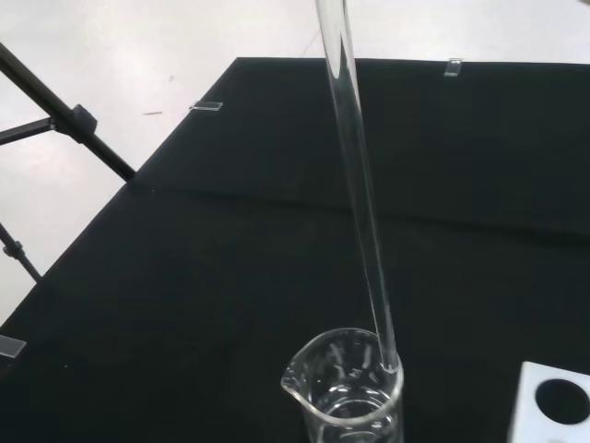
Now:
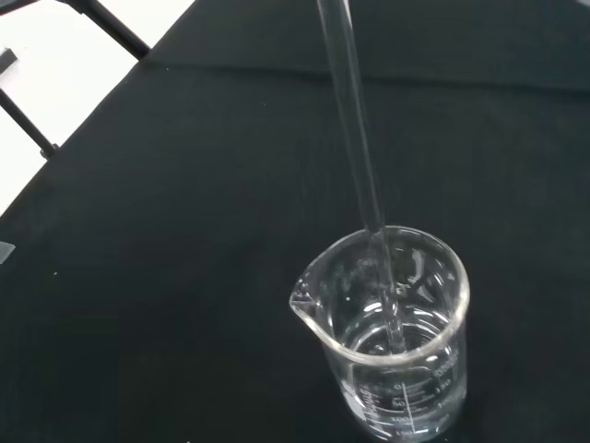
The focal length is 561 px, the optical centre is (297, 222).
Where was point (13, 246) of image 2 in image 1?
[24, 343]
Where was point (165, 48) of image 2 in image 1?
[150, 171]
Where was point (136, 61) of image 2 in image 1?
[124, 182]
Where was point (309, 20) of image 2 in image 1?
[271, 155]
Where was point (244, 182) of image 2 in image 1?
[225, 288]
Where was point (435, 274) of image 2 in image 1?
[381, 363]
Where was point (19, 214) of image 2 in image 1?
[27, 315]
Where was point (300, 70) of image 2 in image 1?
[266, 196]
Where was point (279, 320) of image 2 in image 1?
[260, 401]
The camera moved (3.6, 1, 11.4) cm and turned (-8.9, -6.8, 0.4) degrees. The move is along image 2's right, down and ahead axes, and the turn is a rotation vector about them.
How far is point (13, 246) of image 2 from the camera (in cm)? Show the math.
Match in image 1: (24, 343)
Lens distortion: small
Corrected for the turn = (24, 343) rotated by (8.9, 6.8, -0.4) degrees = (107, 252)
Shift in x = 107 - 13 = 94 px
Pixels from centre = 107 - 297 = -190 px
Depth = (focal length * move right - pixels from centre * move ahead) / shift = (561 * 3.6 - (-190) * 11.4) / 94 = (2019.6 - (-2166)) / 94 = 4185.6 / 94 = 44.5 cm
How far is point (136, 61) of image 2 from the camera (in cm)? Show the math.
Match in image 1: (124, 182)
Lens distortion: small
Corrected for the turn = (124, 182) rotated by (8.9, 6.8, -0.4) degrees = (191, 96)
Shift in x = 191 - 136 = 55 px
Pixels from centre = 191 - 297 = -106 px
Depth = (focal length * move right - pixels from centre * move ahead) / shift = (561 * 3.6 - (-106) * 11.4) / 55 = (2019.6 - (-1208.4)) / 55 = 3228 / 55 = 58.7 cm
